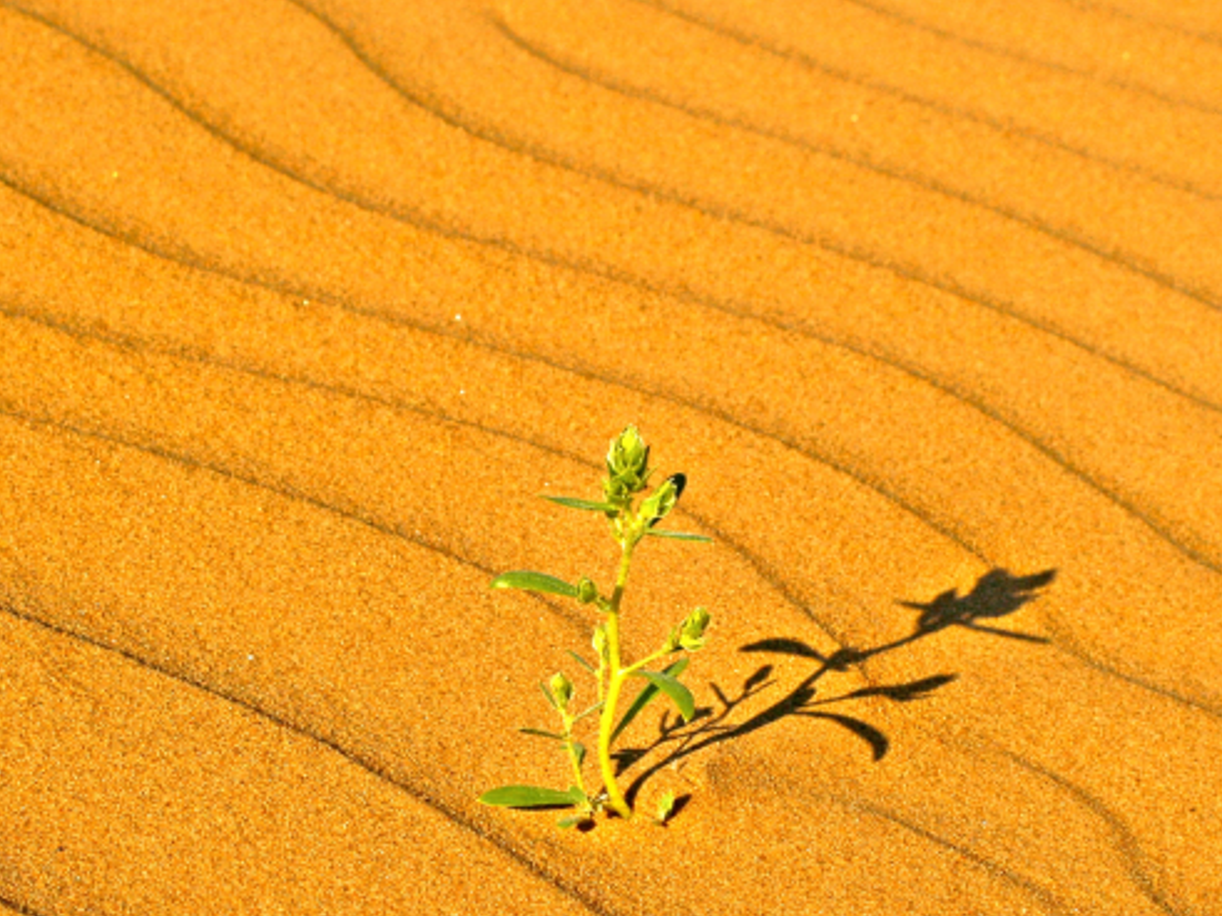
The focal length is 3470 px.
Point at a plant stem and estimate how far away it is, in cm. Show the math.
Position in the image: (613, 685)
Opposite edges: (613, 815), (623, 538)
Size in pixels = √((623 - 613)² + (815 - 538)²) = 277 px
Physical size ≈ 10.0 cm
Depth = focal length × physical size / size in pixels = 3470 × 10.0 / 277 = 125.3 cm
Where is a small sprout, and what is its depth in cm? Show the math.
Position in the image: (608, 663)
Opposite edges: (583, 825), (633, 429)
Size in pixels = √((633 - 583)² + (825 - 429)²) = 399 px
Physical size ≈ 14.0 cm
Depth = focal length × physical size / size in pixels = 3470 × 14.0 / 399 = 121.8 cm
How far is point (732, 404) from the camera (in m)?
1.472
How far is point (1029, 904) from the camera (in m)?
1.239
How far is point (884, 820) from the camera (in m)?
1.270
